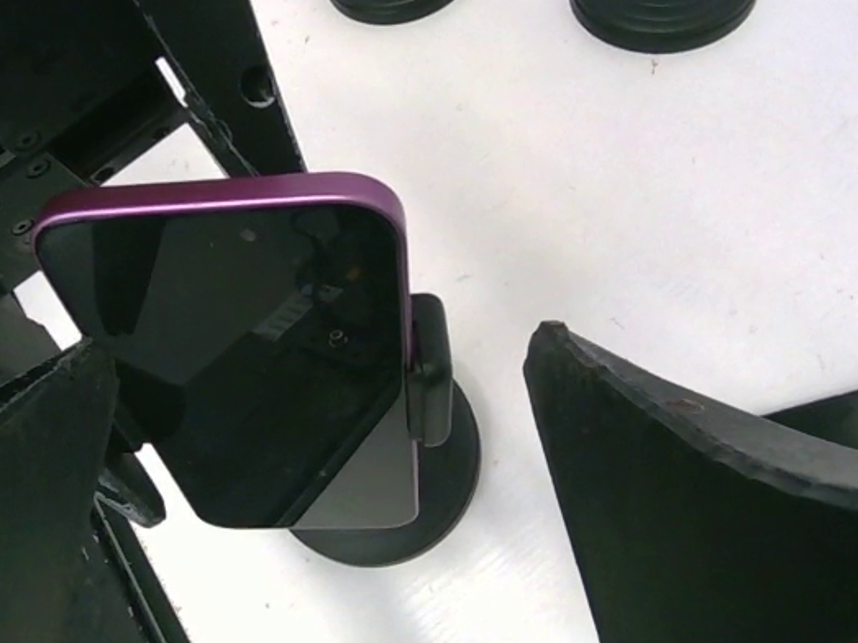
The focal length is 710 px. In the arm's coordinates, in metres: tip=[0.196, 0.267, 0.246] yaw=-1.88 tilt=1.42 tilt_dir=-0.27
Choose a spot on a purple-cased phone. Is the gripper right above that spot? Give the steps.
Purple-cased phone: at (289, 191)
Where the gripper would land: (332, 361)
Offset right in the picture ≈ 0.002 m
Offset up in the picture ≈ 0.015 m
Picture right, in the arm's axes = (cos(yaw), sin(yaw)) = (cos(-1.88), sin(-1.88)) = (-0.304, -0.953)
Picture up, in the arm's axes = (-sin(yaw), cos(yaw)) = (0.953, -0.304)
Move = offset right × picture right + offset up × picture up = 0.002 × (-0.304, -0.953) + 0.015 × (0.953, -0.304) = (0.014, -0.006) m
New position = tip + move = (0.196, 0.267) + (0.014, -0.006) = (0.210, 0.261) m
Length of the move = √(0.014² + (-0.006)²) = 0.015 m
Lined up (within 0.02 m)? 0.015 < 0.02, so yes
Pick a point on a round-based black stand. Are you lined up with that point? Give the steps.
Round-based black stand: at (450, 461)
Where the gripper would land: (332, 361)
Offset right in the picture ≈ 0.004 m
Offset up in the picture ≈ 0.029 m, after correcting for the viewing angle (in raw pixels, the point is below the landing spot)
Picture right, in the arm's axes = (cos(yaw), sin(yaw)) = (cos(-1.88), sin(-1.88)) = (-0.304, -0.953)
Picture up, in the arm's axes = (-sin(yaw), cos(yaw)) = (0.953, -0.304)
Move = offset right × picture right + offset up × picture up = 0.004 × (-0.304, -0.953) + 0.029 × (0.953, -0.304) = (0.026, -0.013) m
New position = tip + move = (0.196, 0.267) + (0.026, -0.013) = (0.222, 0.254) m
Length of the move = √(0.026² + (-0.013)²) = 0.029 m
Lined up (within 0.02 m)? 0.029 ≥ 0.02, so no
